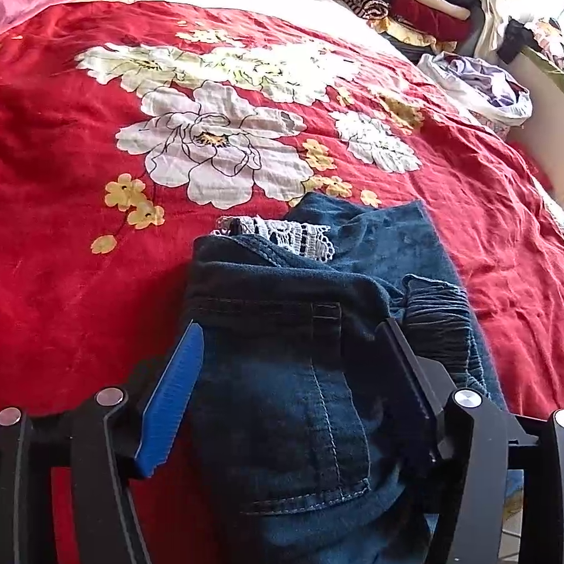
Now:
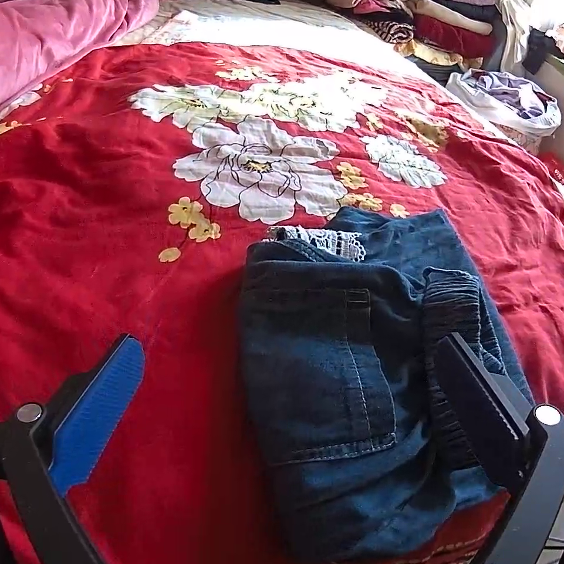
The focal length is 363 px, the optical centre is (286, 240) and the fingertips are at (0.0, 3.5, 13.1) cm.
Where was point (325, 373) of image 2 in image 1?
[287, 411]
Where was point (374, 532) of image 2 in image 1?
out of view
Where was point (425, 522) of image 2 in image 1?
out of view
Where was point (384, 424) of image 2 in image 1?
[356, 473]
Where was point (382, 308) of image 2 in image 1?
[355, 328]
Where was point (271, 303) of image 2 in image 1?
[222, 317]
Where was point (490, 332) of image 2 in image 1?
[473, 350]
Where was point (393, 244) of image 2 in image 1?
[366, 240]
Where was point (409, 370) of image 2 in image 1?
[385, 404]
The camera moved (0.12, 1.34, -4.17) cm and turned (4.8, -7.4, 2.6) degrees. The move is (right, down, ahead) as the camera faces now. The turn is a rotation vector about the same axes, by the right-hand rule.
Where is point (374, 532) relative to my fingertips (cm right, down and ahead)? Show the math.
Match in image 1: out of view, so can't triangulate
Depth ≈ 11.3 cm
Right of the camera ≈ 3.7 cm
Down from the camera ≈ 12.4 cm
From the fingertips = (right, down, depth) − fingertips = (3.7, 12.4, 11.3) − (0.0, 3.5, 13.1) = (3.7, 8.9, -1.8) cm
Would closing now pinch that exact spot? no
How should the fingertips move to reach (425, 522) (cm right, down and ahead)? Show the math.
Match in image 1: out of view, so can't triangulate
Depth ≈ 11.9 cm
Right of the camera ≈ 6.3 cm
Down from the camera ≈ 12.9 cm
From the fingertips = (right, down, depth) − fingertips = (6.3, 12.9, 11.9) − (0.0, 3.5, 13.1) = (6.3, 9.4, -1.2) cm
Would closing now pinch that exact spot? no
